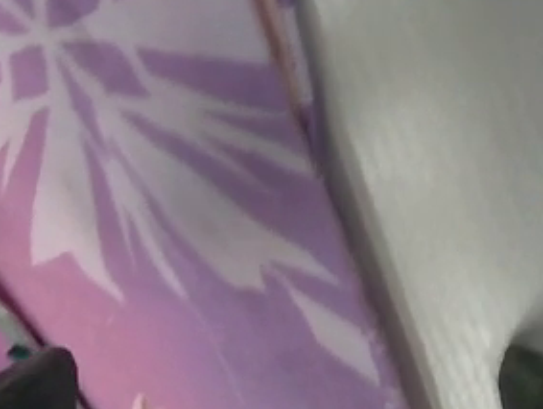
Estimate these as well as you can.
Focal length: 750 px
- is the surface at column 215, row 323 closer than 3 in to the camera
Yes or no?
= no
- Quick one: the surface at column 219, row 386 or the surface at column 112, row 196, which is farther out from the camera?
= surface at column 219, row 386
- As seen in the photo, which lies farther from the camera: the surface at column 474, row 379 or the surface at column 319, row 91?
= surface at column 474, row 379
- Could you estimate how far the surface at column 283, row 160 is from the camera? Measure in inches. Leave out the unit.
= 5
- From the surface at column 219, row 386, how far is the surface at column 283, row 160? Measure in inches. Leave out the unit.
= 3
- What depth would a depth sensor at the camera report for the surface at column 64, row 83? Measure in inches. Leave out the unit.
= 6
